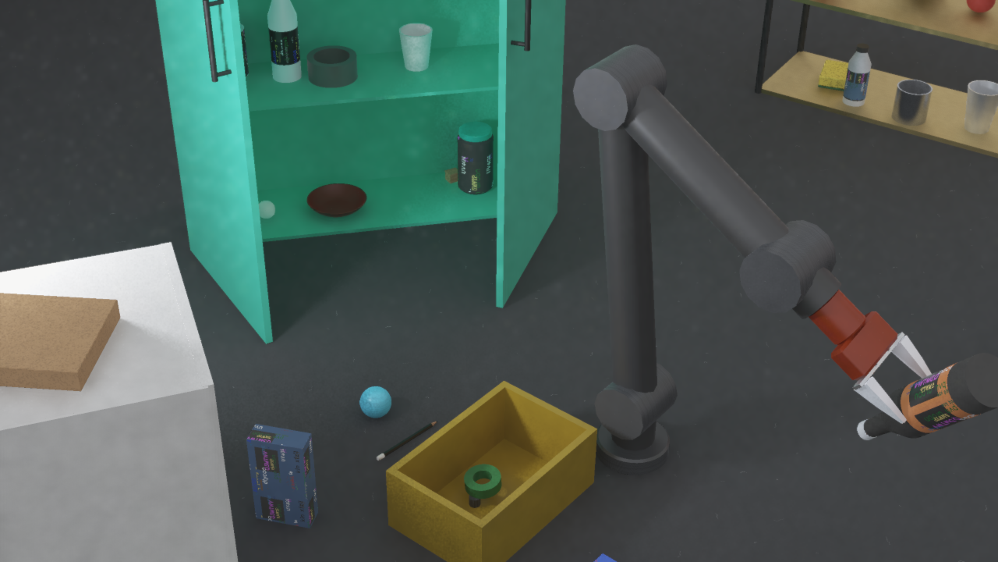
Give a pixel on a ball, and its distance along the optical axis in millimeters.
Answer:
(375, 402), 2458 millimeters

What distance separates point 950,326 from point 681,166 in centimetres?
100.3

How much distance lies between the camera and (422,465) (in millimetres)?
2261

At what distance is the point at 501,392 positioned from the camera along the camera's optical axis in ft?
7.798

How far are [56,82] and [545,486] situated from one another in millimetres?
2032

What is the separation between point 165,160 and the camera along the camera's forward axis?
10.701ft

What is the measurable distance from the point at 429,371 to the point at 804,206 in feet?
3.368

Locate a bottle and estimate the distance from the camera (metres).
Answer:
(940, 400), 1.891 metres

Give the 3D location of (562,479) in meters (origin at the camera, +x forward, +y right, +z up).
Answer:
(2.258, 0.104, -0.325)

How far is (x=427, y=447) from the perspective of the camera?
7.387 ft

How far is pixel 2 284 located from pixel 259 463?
589 millimetres

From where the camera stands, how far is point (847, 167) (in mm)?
3266

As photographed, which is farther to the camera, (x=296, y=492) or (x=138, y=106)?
(x=138, y=106)

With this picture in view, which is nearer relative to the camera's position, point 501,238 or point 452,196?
point 501,238

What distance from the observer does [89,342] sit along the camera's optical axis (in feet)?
5.276

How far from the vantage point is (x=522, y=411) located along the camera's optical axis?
237.9cm

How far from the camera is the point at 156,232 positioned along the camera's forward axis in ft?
9.846

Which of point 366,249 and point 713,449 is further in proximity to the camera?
point 366,249

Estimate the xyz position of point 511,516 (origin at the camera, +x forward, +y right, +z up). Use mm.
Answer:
(2163, 20, -369)
